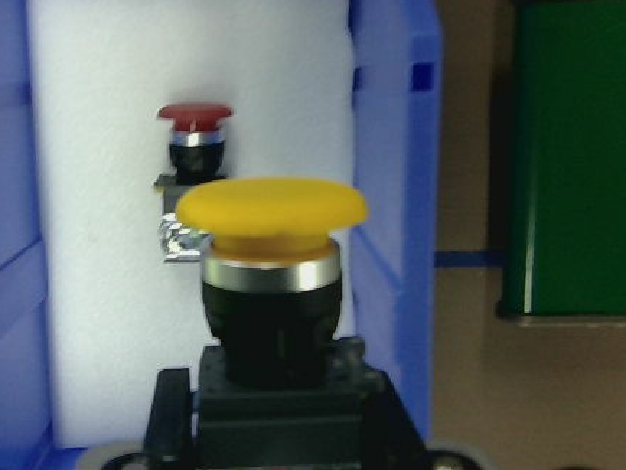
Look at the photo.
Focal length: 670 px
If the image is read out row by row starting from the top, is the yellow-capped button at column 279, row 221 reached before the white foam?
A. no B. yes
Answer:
A
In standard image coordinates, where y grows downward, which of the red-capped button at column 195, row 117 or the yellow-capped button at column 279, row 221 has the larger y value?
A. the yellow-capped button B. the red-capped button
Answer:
A
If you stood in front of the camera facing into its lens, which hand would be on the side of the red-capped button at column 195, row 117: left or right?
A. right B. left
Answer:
A
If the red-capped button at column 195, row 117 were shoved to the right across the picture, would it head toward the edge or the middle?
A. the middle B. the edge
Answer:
A
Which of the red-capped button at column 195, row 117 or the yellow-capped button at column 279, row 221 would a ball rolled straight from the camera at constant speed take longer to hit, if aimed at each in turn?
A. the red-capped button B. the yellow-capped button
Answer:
A
